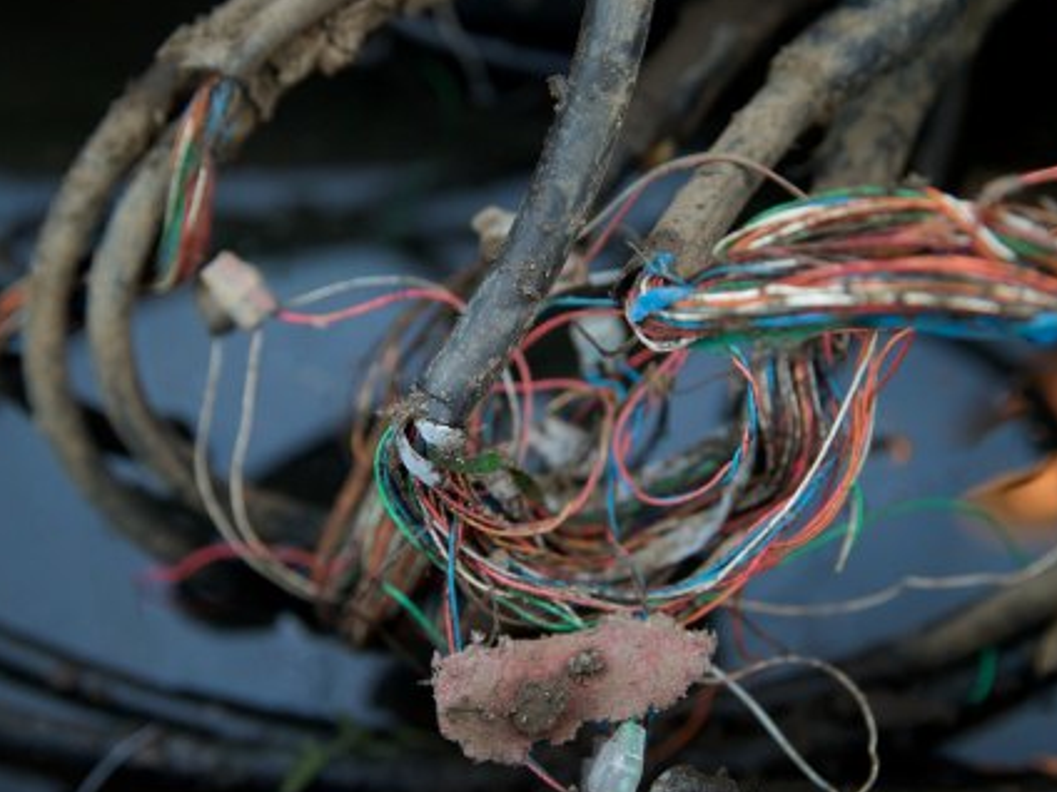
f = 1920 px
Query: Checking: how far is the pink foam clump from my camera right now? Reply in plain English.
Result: Relative to the camera, the pink foam clump sits at a depth of 15.1 in.
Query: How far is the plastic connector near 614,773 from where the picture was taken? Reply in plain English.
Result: Measured from the camera, the plastic connector near 614,773 is 15.2 in away.
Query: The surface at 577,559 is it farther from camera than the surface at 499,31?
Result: no
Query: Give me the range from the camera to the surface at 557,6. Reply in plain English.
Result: The surface at 557,6 has a depth from the camera of 21.7 in.
